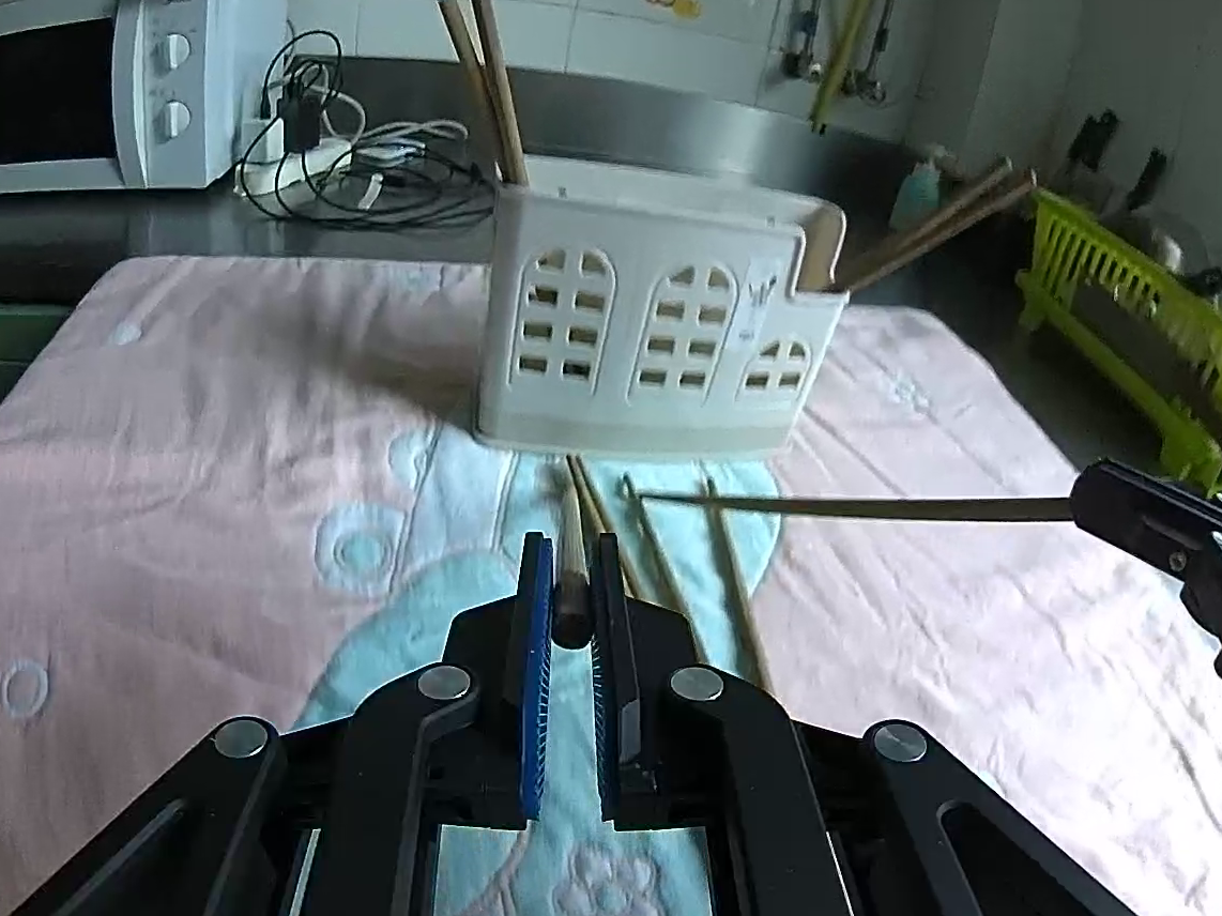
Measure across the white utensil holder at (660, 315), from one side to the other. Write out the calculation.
Physical size ≈ 15.7 cm
Edges: (650, 457), (680, 175)
Apparent size = √((680 - 650)² + (457 - 175)²) = 284 px
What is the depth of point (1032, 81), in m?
0.873
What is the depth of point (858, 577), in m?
0.311
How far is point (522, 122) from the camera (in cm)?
97.8
